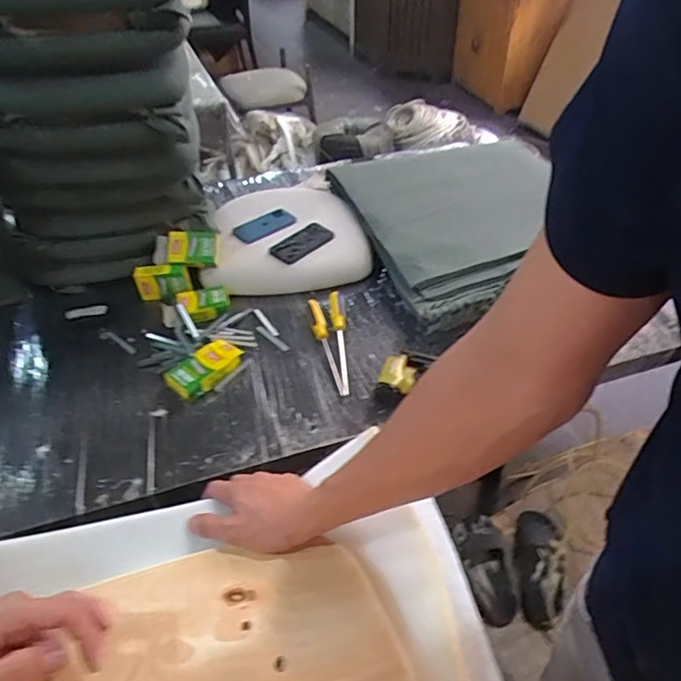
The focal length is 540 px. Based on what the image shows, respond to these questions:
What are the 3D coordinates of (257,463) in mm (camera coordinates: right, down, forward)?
(-150, 222, 983)

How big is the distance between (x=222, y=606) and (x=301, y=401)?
609 millimetres

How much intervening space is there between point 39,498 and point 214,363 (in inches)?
14.92

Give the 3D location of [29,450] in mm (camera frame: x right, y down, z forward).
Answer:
(-570, 202, 999)

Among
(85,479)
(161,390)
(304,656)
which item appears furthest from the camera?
(161,390)

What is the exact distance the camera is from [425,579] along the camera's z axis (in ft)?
1.596

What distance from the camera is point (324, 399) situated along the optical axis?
1079mm

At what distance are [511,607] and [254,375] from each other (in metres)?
0.799

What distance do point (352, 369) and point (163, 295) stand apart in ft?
1.690

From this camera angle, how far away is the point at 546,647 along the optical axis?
1.189m

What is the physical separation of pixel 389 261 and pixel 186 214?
1.699 feet

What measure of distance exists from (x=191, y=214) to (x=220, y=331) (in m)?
0.357

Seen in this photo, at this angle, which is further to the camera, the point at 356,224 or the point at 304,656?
the point at 356,224

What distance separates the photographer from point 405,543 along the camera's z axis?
0.507 metres

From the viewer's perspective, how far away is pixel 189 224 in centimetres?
137.0

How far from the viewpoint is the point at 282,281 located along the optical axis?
1290mm

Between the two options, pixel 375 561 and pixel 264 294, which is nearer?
pixel 375 561

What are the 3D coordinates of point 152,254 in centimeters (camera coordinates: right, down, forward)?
(-46.7, -21.5, 135.3)

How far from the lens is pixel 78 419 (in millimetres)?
1061

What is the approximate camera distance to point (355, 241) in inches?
53.36

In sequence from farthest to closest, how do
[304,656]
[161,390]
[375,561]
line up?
[161,390] → [375,561] → [304,656]

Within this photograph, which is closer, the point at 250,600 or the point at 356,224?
the point at 250,600

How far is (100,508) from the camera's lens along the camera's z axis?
91.2 cm
